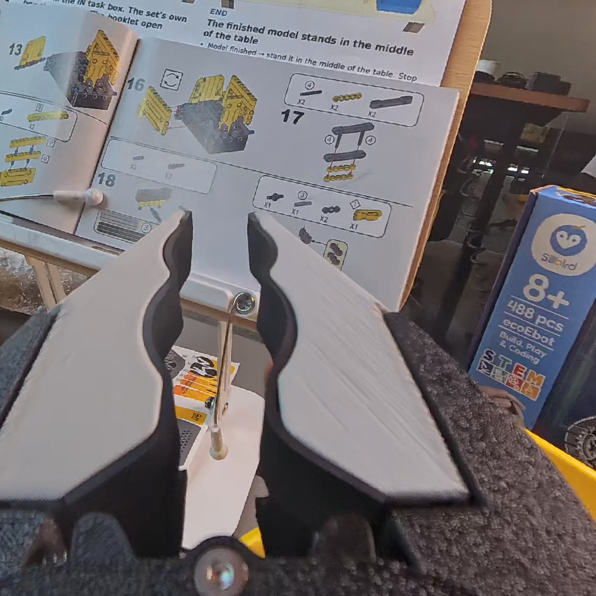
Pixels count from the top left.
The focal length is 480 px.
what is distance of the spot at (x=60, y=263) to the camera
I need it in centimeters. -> 26.6 cm
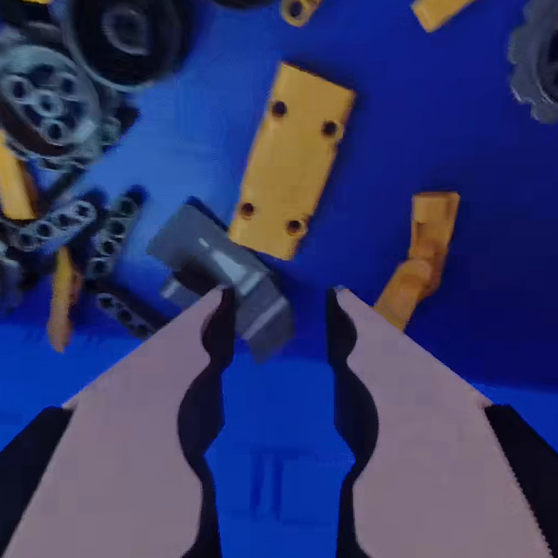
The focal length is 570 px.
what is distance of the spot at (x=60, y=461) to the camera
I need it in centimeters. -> 8.2 cm
